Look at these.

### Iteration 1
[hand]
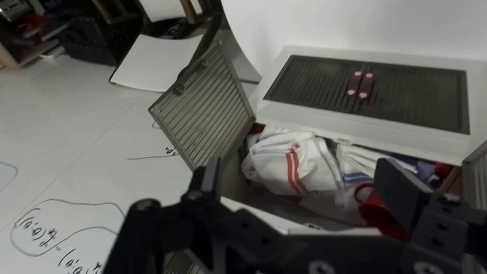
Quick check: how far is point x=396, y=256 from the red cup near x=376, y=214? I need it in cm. 52.2 cm.
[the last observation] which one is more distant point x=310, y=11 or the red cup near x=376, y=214 Point x=310, y=11.

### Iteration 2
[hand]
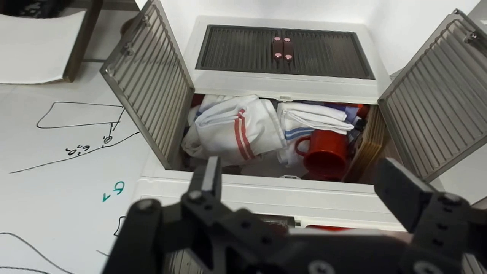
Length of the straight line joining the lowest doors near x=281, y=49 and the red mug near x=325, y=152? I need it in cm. 26.0 cm.
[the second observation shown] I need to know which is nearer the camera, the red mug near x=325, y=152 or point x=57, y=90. The red mug near x=325, y=152.
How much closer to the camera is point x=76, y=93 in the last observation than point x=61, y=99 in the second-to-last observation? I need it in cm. 44.8 cm.
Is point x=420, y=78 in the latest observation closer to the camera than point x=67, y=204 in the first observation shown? Yes.
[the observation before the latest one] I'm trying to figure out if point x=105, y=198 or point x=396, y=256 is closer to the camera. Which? Point x=396, y=256.
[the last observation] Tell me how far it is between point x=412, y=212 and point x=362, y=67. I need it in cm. 56.3 cm.
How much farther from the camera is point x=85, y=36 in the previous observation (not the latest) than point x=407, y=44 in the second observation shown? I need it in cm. 79.8 cm.
